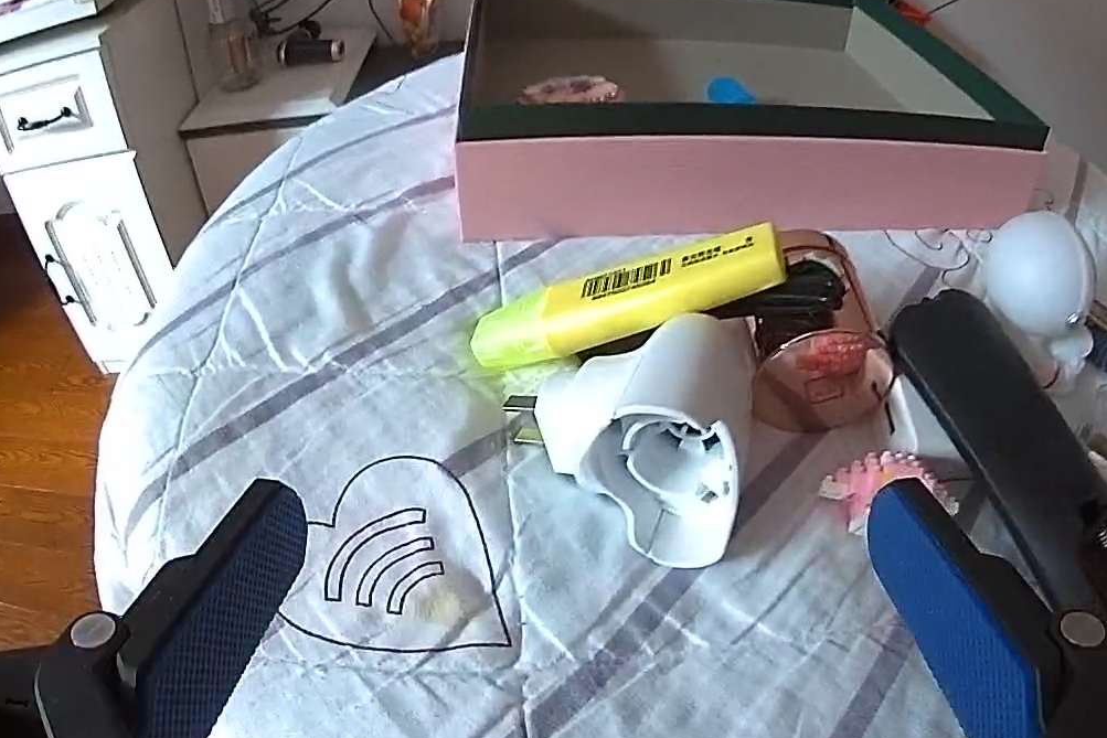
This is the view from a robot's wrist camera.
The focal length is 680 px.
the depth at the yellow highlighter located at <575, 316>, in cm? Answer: 20.4 cm.
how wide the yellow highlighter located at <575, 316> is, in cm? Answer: 2.1 cm.
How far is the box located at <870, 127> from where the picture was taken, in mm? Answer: 264 mm.
